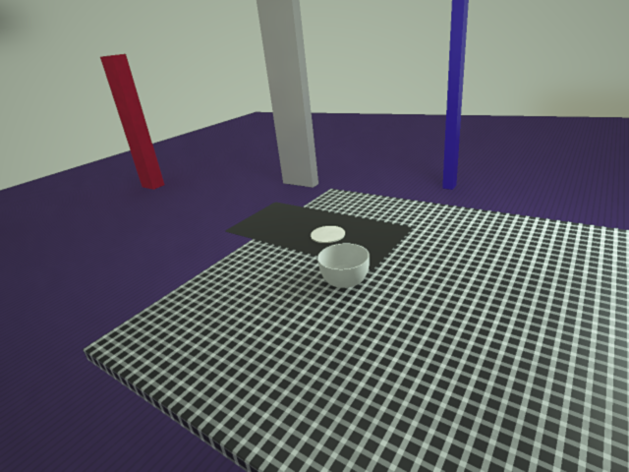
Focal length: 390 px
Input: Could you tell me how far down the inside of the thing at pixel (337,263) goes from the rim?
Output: 51 mm
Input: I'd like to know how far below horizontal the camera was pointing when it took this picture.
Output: 27°
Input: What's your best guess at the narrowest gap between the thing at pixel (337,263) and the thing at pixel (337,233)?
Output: 118 mm
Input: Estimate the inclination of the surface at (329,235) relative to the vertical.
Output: 90°
